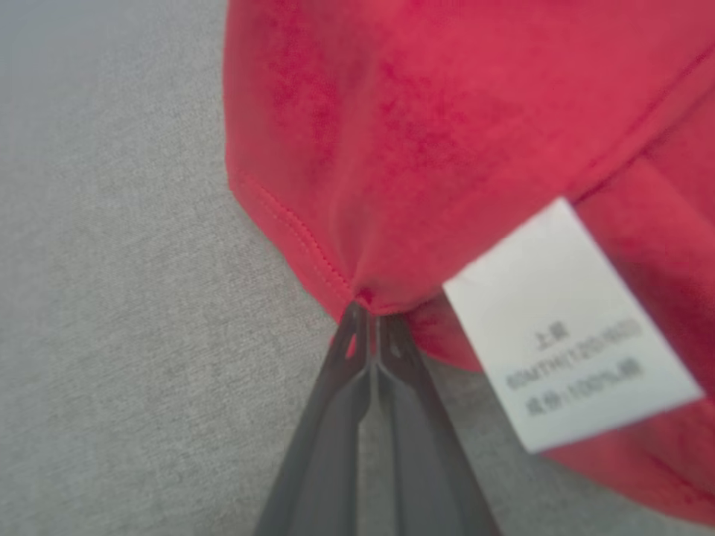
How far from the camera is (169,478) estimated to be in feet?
0.37

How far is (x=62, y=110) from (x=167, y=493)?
204 mm

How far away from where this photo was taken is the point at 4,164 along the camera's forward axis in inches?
7.54

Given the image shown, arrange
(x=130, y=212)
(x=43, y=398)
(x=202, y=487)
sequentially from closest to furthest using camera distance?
(x=202, y=487) → (x=43, y=398) → (x=130, y=212)

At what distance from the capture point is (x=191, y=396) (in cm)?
11.9

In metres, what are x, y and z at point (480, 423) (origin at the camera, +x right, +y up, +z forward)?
(0.036, -0.046, 0.103)

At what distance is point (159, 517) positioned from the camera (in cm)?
10.9

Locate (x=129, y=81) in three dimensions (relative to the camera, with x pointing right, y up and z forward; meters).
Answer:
(-0.119, 0.098, 0.198)

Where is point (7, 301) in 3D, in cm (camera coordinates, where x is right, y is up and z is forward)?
(-14.2, -1.3, 15.0)

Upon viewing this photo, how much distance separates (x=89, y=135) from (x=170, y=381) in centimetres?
13.8

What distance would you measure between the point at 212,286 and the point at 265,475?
2.58 inches

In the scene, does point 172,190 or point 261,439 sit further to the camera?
point 172,190

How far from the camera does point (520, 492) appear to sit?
0.10 m

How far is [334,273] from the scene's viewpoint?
11.1 centimetres

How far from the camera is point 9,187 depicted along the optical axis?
7.14 inches

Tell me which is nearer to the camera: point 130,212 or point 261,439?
point 261,439

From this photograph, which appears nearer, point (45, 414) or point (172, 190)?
point (45, 414)

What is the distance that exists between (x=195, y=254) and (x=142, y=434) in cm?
6.3

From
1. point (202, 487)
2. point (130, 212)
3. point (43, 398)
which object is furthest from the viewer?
point (130, 212)

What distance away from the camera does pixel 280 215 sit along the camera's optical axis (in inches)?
4.65

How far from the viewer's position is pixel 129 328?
5.22 inches

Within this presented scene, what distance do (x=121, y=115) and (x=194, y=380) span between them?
143 millimetres

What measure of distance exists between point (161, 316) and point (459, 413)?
10.7 centimetres
